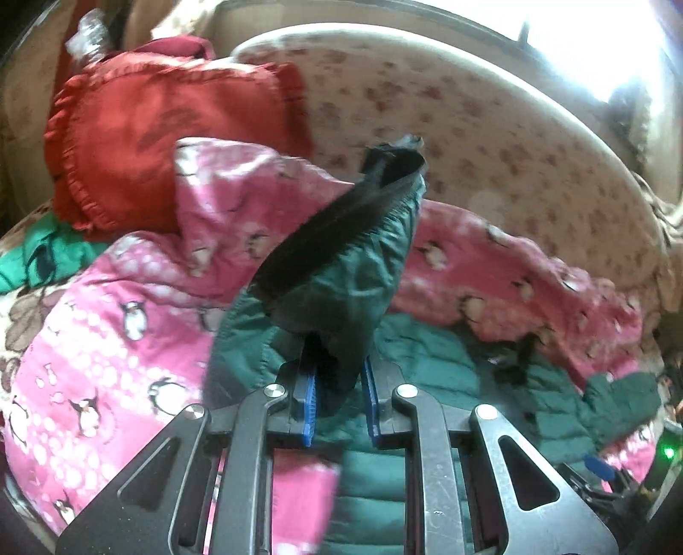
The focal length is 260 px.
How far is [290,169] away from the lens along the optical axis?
368 mm

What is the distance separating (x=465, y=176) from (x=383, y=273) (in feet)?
1.293

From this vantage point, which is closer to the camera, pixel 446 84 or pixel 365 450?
pixel 365 450

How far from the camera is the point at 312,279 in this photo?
0.251ft

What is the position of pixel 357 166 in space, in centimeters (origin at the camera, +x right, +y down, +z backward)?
(3.2, -18.6, -40.6)

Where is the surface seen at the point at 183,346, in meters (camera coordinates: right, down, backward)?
(-0.197, 0.085, -0.289)

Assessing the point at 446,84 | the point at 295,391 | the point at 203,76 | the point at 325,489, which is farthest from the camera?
the point at 446,84

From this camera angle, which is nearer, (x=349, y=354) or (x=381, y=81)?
(x=349, y=354)

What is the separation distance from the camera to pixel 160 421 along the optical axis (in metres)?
0.200

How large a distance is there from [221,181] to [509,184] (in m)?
0.452

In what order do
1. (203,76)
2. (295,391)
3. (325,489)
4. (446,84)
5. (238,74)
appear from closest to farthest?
(295,391) → (325,489) → (203,76) → (238,74) → (446,84)

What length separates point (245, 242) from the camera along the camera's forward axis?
35.7cm

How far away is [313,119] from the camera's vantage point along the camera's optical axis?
0.395 m

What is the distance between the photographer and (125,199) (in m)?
0.240

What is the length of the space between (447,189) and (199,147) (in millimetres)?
371

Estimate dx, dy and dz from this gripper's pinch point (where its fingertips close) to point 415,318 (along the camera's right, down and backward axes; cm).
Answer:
(11.7, 2.4, -25.4)

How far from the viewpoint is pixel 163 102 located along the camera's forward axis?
23.6 centimetres

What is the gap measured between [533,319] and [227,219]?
52.9 cm

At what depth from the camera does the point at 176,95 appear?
0.802ft

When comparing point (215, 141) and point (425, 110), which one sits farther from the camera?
point (425, 110)

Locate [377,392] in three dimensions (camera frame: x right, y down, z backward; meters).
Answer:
(0.012, 0.034, -0.074)

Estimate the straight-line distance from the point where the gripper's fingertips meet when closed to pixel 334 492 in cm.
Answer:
16.7

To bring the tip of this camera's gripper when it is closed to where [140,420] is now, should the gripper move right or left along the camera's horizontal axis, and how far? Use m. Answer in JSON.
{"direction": "left", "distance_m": 0.211}

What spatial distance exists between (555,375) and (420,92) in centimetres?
56.2

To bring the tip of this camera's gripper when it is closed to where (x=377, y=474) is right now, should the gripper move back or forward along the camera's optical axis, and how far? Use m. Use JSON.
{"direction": "forward", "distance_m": 0.055}

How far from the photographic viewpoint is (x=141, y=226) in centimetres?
26.5

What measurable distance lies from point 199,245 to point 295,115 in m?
0.276
